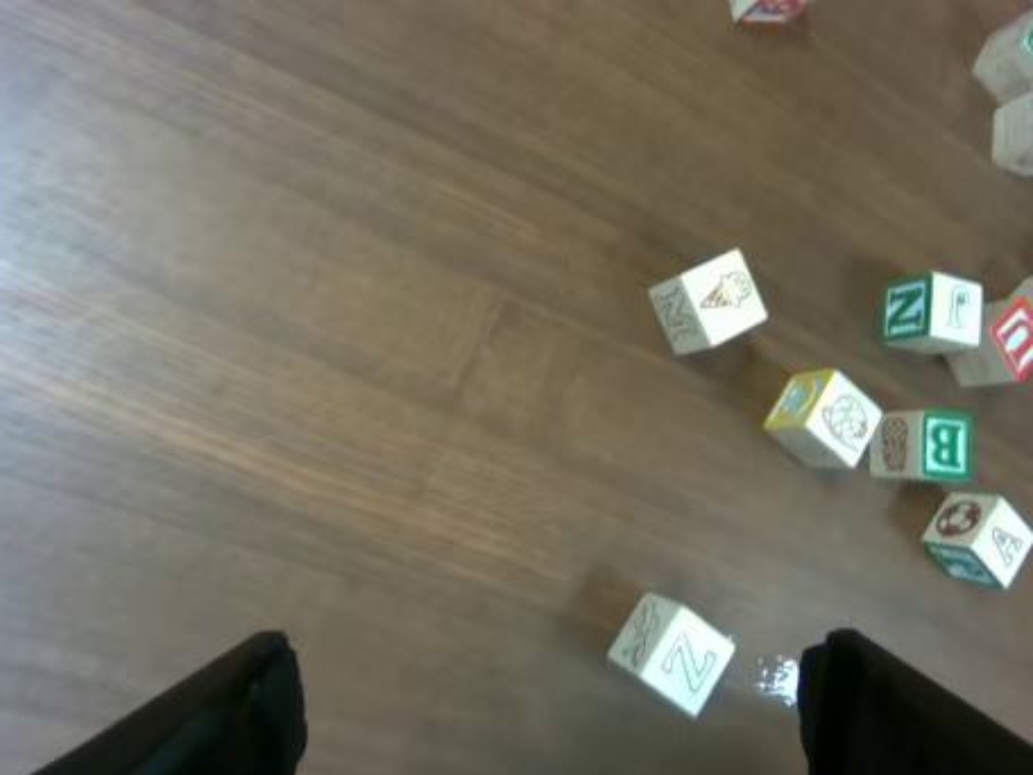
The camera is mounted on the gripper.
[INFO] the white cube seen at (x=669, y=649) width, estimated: 3.9 centimetres
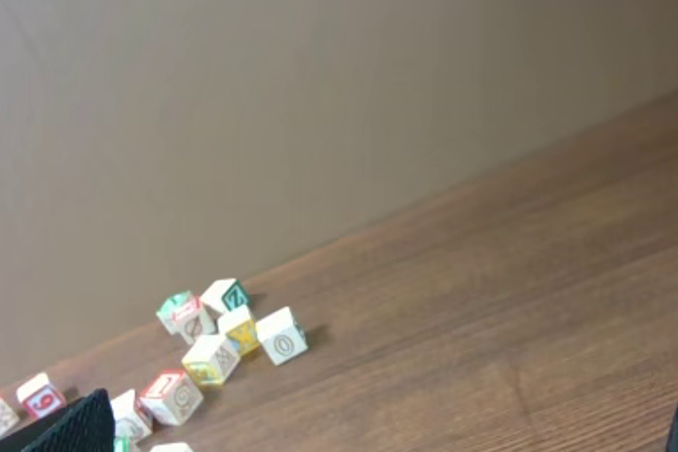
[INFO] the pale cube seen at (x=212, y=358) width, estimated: 4.2 centimetres
